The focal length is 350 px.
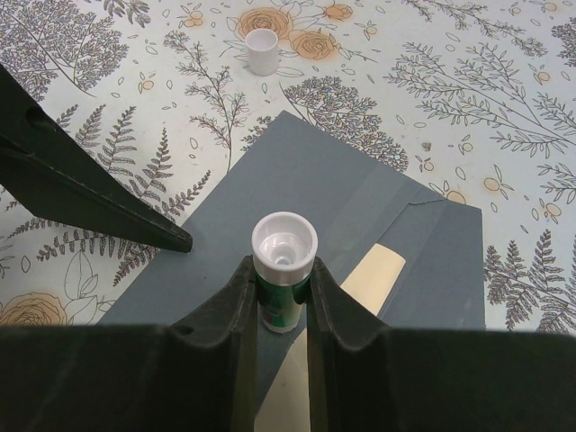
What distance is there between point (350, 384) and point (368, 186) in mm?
161

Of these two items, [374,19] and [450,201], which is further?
[374,19]

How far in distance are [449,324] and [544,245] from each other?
0.07m

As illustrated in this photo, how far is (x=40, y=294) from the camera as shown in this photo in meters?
0.17

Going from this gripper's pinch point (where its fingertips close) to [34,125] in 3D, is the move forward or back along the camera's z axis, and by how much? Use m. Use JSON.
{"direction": "back", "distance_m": 0.033}

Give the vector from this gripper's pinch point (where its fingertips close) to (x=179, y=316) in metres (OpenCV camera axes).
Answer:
(-0.051, 0.027, 0.019)

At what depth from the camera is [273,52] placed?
0.22 meters

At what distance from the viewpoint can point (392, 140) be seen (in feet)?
0.69

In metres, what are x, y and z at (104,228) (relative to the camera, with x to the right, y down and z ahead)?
(-0.082, 0.004, 0.157)

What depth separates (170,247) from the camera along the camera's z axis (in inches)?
6.60

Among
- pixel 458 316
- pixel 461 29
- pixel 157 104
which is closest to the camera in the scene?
pixel 458 316

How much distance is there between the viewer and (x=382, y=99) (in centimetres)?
22.3

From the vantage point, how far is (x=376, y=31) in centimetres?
24.9

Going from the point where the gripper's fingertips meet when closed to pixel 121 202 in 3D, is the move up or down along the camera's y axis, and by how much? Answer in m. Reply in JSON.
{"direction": "up", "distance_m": 0.026}

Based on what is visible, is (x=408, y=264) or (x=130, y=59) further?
(x=130, y=59)

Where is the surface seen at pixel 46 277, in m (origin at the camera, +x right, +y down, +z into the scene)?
(-0.123, 0.029, 0.178)

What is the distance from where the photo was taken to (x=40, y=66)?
0.783 ft

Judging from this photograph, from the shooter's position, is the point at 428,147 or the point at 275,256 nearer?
the point at 275,256

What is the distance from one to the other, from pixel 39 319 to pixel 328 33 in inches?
9.71

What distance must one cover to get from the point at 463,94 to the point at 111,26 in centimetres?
25.0

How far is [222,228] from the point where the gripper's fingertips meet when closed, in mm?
53

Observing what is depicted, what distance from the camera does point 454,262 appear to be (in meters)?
0.18

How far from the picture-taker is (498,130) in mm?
212

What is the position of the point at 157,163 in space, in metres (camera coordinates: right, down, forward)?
(-0.076, -0.033, 0.205)

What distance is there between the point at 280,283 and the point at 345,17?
0.742 feet

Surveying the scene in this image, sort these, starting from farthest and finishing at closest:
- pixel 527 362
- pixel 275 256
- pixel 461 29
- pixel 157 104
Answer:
pixel 461 29 → pixel 157 104 → pixel 275 256 → pixel 527 362

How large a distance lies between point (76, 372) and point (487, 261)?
0.19 meters
